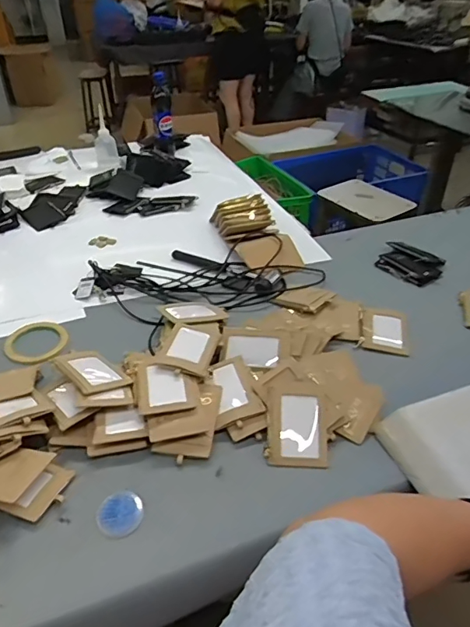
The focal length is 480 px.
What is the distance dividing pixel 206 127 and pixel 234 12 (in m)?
0.559

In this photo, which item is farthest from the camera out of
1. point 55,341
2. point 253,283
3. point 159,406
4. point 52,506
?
point 253,283

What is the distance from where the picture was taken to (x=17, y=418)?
58.0 centimetres

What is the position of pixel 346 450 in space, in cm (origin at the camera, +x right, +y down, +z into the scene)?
(14.4, 17.6, 61.2)

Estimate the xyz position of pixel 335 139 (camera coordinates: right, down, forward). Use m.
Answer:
(0.540, -0.932, 2.548)

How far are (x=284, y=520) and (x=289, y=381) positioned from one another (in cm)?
17.4

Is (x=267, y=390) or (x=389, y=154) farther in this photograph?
(x=389, y=154)

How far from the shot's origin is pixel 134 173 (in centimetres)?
123.3

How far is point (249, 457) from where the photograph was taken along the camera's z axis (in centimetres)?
60.3

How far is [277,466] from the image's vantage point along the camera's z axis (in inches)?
23.39

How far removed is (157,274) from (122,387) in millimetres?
332

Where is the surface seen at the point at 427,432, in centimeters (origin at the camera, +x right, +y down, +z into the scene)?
(24.0, 14.9, 59.1)

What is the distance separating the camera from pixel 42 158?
139.8 cm

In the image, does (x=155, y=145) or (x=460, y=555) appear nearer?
(x=460, y=555)

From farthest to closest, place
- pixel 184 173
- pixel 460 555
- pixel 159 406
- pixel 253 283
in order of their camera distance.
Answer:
pixel 184 173 → pixel 253 283 → pixel 159 406 → pixel 460 555

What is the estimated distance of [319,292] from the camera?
831mm

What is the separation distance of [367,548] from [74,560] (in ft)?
1.144

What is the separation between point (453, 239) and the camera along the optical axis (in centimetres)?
121.7

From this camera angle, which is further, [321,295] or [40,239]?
[40,239]

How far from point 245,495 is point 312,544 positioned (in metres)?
0.300

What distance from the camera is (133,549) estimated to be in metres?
0.514

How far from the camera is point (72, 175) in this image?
1300 millimetres

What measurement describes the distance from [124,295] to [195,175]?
0.567 metres
